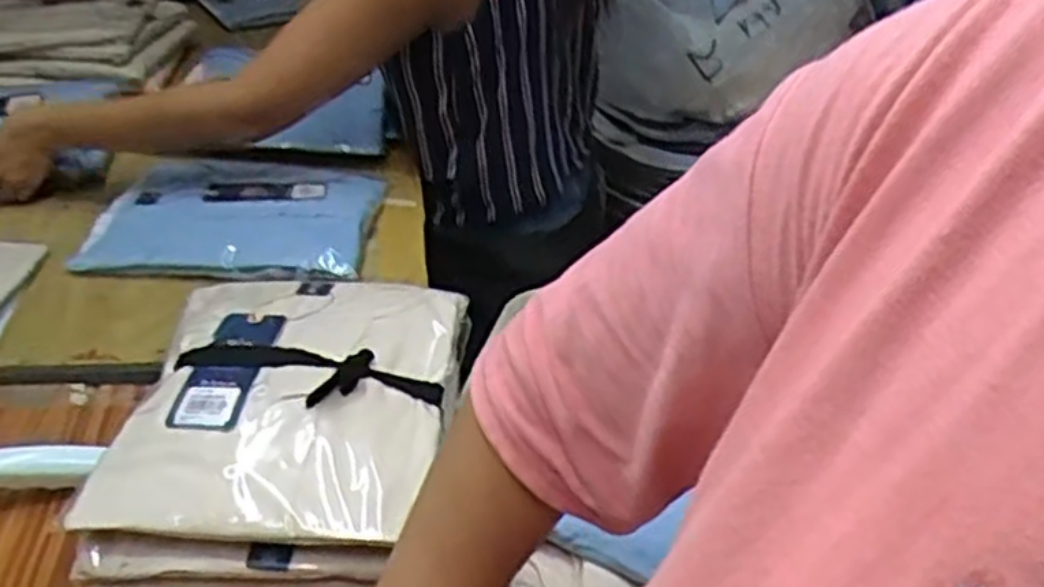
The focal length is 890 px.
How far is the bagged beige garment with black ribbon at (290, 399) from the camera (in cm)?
60.0
